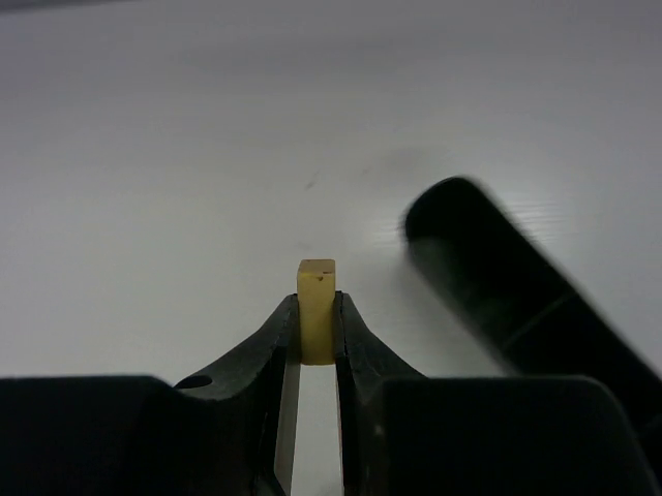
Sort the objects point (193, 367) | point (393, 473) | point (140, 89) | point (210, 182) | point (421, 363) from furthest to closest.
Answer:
point (140, 89) → point (210, 182) → point (193, 367) → point (421, 363) → point (393, 473)

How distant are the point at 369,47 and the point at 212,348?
0.915ft

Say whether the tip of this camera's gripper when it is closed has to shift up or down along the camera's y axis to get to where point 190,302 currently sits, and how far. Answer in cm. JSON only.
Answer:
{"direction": "down", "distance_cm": 2.2}

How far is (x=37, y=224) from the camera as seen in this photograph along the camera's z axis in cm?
36.1

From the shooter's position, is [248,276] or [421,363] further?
[248,276]

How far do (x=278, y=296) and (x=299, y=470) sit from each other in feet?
0.420

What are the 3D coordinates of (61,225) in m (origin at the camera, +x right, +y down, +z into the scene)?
(-0.240, -0.022, 0.357)

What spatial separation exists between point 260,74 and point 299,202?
122 mm

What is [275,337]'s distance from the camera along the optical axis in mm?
102

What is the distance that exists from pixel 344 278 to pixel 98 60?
0.313 metres

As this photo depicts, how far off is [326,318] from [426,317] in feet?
0.602

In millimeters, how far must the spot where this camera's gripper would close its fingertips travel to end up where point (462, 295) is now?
97

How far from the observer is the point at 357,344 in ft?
0.317

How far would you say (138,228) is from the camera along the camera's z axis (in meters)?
0.345

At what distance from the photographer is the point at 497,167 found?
31.0 cm

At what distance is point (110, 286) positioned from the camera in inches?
13.40

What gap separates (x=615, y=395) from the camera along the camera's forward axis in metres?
0.196

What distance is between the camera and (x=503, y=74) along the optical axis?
1.053 feet

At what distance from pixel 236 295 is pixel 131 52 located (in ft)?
0.829

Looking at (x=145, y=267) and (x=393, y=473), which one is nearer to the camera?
(x=393, y=473)

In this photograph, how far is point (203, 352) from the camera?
32.0cm

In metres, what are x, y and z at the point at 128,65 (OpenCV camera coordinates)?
(-0.189, -0.172, 0.375)

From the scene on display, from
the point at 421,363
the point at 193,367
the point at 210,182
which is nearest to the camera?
the point at 421,363

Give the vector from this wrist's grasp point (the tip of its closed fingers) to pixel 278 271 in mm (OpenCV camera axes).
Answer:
(-37, -3, 172)

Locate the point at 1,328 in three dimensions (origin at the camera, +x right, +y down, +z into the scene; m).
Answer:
(-0.286, 0.067, 0.349)

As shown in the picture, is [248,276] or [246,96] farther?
[246,96]

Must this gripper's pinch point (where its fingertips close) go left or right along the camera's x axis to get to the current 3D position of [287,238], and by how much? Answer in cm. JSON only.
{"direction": "left", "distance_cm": 3.1}
